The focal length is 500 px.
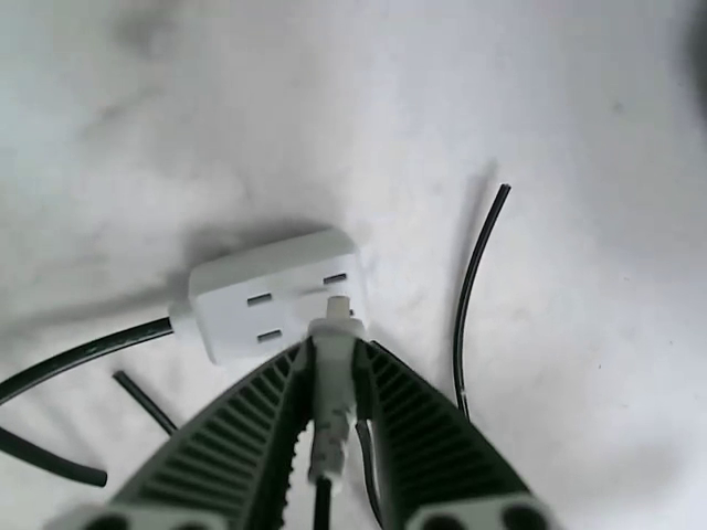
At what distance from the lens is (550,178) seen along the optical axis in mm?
165

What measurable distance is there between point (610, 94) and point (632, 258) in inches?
2.45

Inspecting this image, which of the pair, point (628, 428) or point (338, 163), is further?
point (628, 428)

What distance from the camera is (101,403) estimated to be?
0.163 meters

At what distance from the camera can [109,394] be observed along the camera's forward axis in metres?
0.163

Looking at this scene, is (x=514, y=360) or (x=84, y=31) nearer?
(x=84, y=31)

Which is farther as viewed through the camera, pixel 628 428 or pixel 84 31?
pixel 628 428

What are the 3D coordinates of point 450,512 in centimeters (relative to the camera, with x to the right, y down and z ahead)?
(1.6, 3.9, 7.7)

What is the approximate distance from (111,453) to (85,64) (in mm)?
121

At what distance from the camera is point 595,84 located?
0.156 meters

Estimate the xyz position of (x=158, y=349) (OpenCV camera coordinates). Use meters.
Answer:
(-0.061, 0.029, 0.162)

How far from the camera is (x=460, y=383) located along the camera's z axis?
0.615 feet

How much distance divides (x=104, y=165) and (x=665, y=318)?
0.683 ft

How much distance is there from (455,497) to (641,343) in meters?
0.158

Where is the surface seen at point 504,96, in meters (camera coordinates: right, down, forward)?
(0.048, -0.050, 0.152)

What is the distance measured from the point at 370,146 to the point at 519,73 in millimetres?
49

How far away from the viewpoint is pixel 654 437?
8.78 inches

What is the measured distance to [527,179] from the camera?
6.43 inches

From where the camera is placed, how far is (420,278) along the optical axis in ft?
0.554

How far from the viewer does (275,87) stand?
0.136 metres

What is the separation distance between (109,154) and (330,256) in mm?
66
